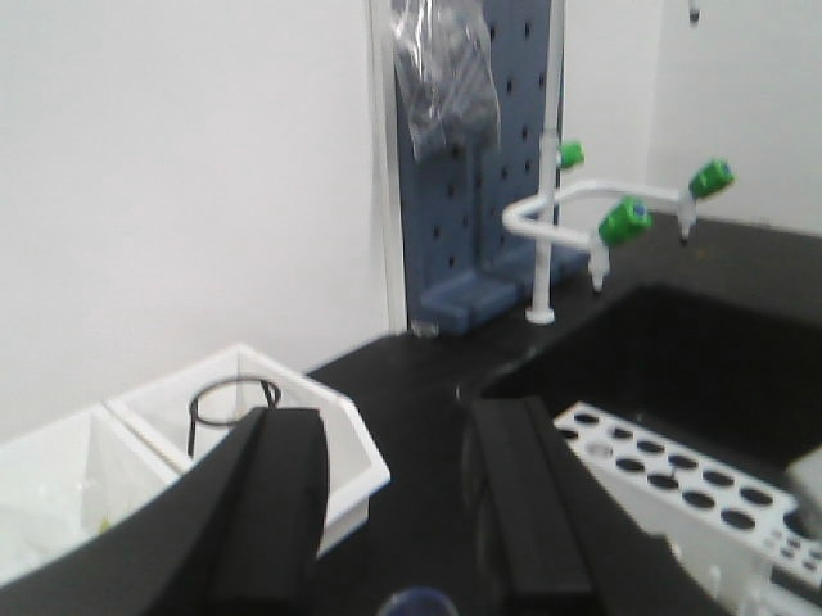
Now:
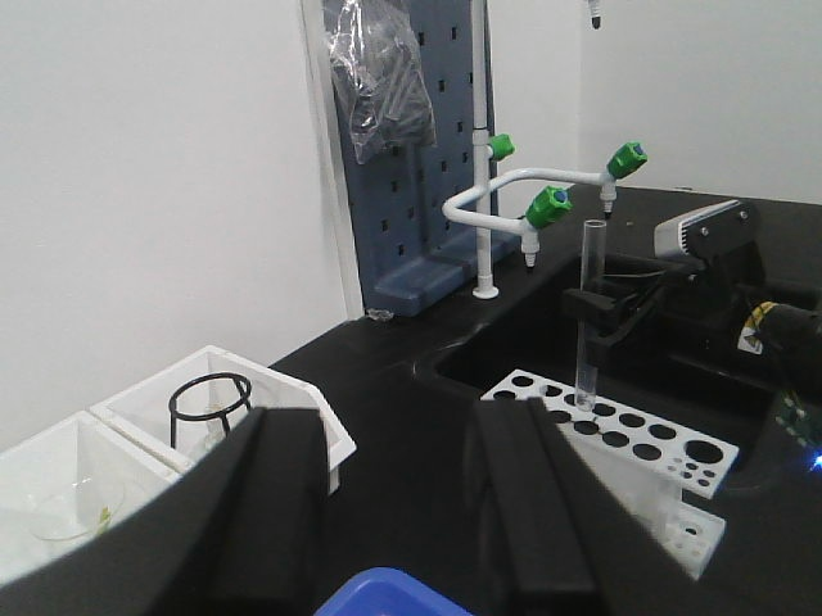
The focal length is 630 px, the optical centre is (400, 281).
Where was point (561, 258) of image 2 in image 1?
[627, 286]
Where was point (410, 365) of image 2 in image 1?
[453, 388]
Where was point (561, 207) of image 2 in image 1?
[639, 223]
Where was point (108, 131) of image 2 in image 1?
[152, 105]
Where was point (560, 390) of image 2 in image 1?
[630, 435]
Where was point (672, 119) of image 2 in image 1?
[755, 144]
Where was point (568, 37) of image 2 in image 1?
[647, 49]
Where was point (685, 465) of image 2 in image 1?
[786, 541]
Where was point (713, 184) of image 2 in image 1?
[799, 220]
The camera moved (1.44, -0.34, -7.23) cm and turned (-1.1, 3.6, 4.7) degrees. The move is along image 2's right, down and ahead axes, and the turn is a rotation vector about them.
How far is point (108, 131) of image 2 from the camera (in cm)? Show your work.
Match in image 1: (152, 105)
Lens distortion: small
Without the rotation = (152, 105) rotated by (1.1, -3.6, -4.7) degrees = (89, 110)
Parallax in y = 110 - 131 = -21 px
Pixels from centre = 110 - 281 = -171 px
Depth = (focal length * move down - pixels from centre * move ahead) / parallax = (630 * (-0.34) - (-171) * (-7.23)) / (-21) = (-214.2 - 1236.33) / (-21) = -1450.53 / (-21) = 69.1 cm
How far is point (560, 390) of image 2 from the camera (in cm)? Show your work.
Match in image 1: (630, 435)
Lens distortion: small
Without the rotation = (630, 435) rotated by (1.1, -3.6, -4.7) degrees = (596, 402)
Parallax in x = 596 - 560 = 36 px
Pixels from centre = 596 - 400 = 196 px
Depth = (focal length * move right - pixels from centre * move ahead) / parallax = (630 * 1.44 - 196 * (-7.23)) / 36 = (907.2 - (-1417.08)) / 36 = 2324.28 / 36 = 64.6 cm
